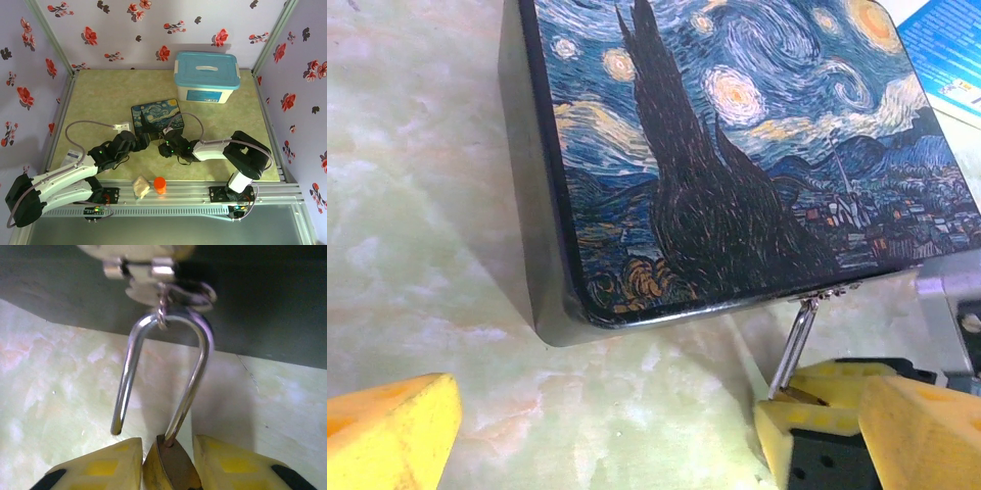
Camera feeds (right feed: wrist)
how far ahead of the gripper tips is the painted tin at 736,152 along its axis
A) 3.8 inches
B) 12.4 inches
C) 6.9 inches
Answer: A
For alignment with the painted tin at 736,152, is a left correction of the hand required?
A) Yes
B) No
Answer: B
